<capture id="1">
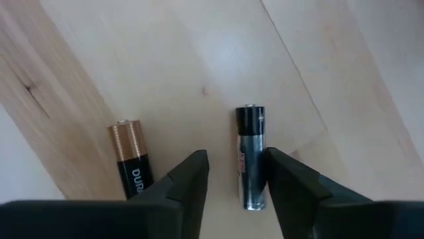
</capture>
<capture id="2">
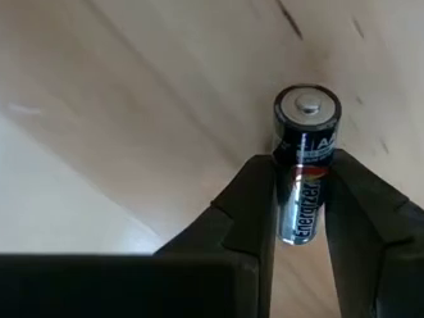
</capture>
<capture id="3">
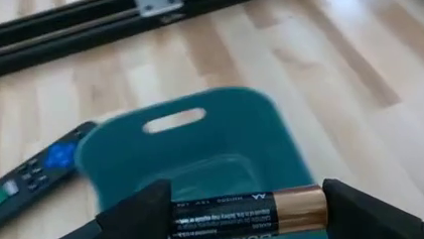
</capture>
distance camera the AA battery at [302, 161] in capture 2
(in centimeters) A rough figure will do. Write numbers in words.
nine centimetres
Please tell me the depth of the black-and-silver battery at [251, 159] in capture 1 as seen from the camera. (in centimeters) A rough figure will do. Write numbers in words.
nine centimetres
